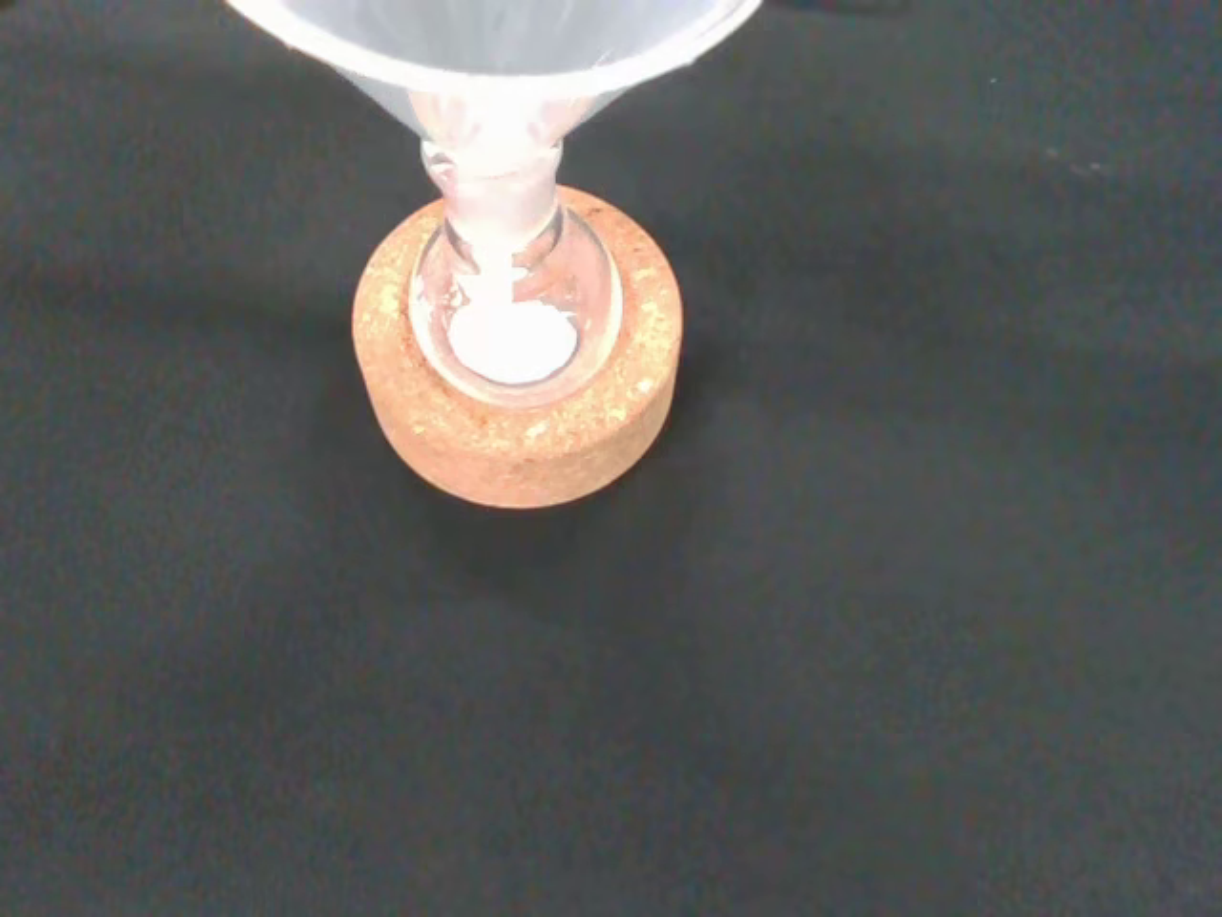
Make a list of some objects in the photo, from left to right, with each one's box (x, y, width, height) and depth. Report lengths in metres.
- cork ring stand: [353, 187, 329, 321]; 0.264 m
- round-bottom glass flask: [407, 141, 215, 268]; 0.258 m
- white powder: [449, 250, 130, 136]; 0.265 m

